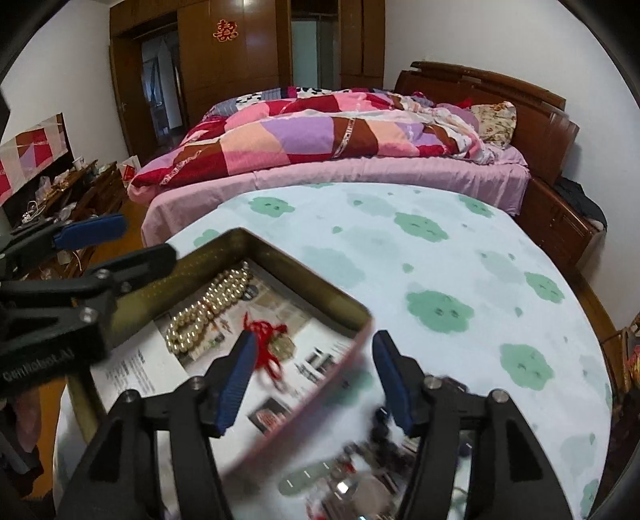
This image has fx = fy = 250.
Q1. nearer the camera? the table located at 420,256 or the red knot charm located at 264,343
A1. I'd say the red knot charm.

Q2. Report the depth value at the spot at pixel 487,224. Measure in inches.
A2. About 11 in.

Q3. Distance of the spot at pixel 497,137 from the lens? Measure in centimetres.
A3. The depth is 98 cm.

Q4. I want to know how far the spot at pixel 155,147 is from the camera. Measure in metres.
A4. It's roughly 2.91 m from the lens.

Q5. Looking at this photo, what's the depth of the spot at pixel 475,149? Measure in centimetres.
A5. About 87 cm from the camera.

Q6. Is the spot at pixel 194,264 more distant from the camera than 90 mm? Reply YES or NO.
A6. YES

